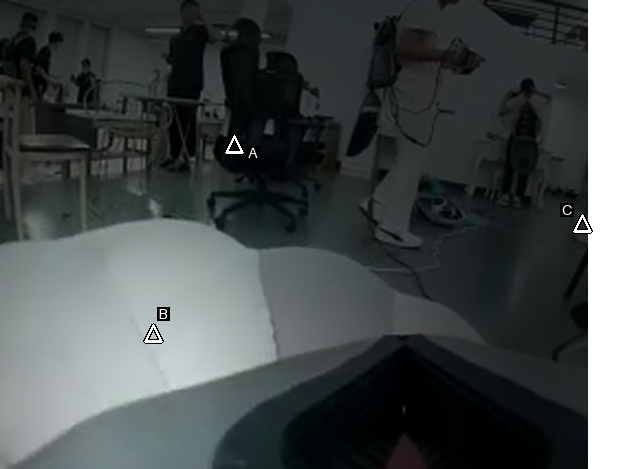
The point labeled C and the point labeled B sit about 10.4 ft from each other.
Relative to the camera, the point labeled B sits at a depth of 1.3 ft.
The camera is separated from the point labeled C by 7.2 ft.
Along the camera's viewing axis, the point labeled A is 6.0 ft out.
